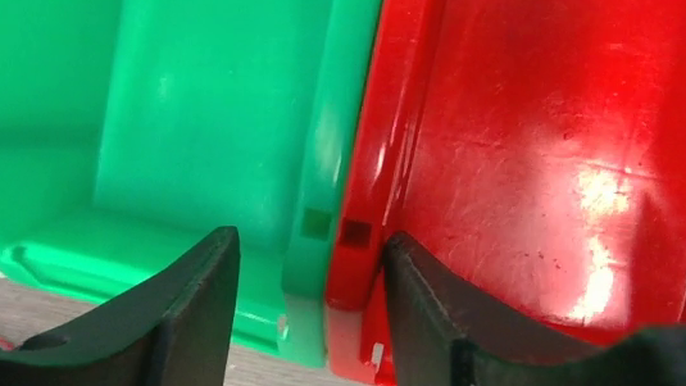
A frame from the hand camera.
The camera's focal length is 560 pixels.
Q: Is the part of the red plastic bin near (614, 148) lost if only the right half of the frame is kept? Answer in JSON.
A: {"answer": "no"}
Q: Someone sharing the camera's viewpoint is told to glance toward the red plastic bin near (614, 148). With 12 o'clock straight ahead, should they glance nearer 3 o'clock or 9 o'clock? Answer in JSON.
A: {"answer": "3 o'clock"}
